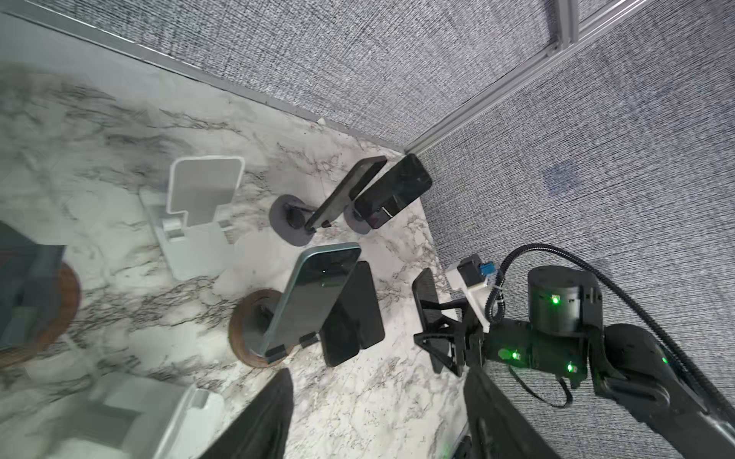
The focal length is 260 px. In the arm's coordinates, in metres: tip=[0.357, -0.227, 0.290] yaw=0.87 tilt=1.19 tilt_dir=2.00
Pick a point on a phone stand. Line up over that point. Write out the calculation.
Phone stand: at (190, 212)
Where the gripper would land: (172, 394)
Gap right in the picture ≈ -0.049 m (measured parallel to the ground, though from here the point appears right of the landing spot)
Gap up in the picture ≈ 0.154 m
Picture right, in the arm's axes = (cos(yaw), sin(yaw)) = (cos(0.87), sin(0.87)) = (0.645, 0.764)
Picture up, in the arm's axes = (-sin(yaw), cos(yaw)) = (-0.764, 0.645)
Move = gap right × picture right + gap up × picture up = -0.049 × (0.645, 0.764) + 0.154 × (-0.764, 0.645) = (-0.149, 0.062) m
New position = tip + move = (0.357, -0.227) + (-0.149, 0.062) = (0.208, -0.165) m
Distance to move = √((-0.149)² + 0.062²) = 0.161 m
Lined up to begin with (within 0.02 m)? 0.161 ≥ 0.02, so no
